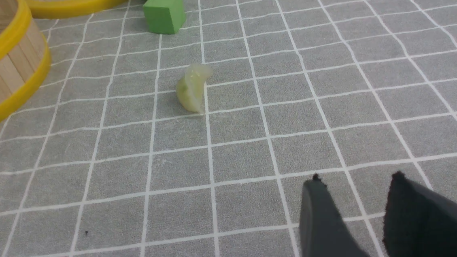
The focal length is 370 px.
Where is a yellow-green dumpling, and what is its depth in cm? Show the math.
Pixel: (192, 87)
Edge pixels: (176, 84), (204, 89)
Size in the image = √((204 − 176)² + (89 − 84)²) = 28 px
Physical size ≈ 2.7 cm
Depth = focal length × physical size ÷ size in the image = 370 × 2.7 ÷ 28 = 35.7 cm
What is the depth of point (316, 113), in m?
0.31
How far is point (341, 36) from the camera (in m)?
0.39
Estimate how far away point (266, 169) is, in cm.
27.6
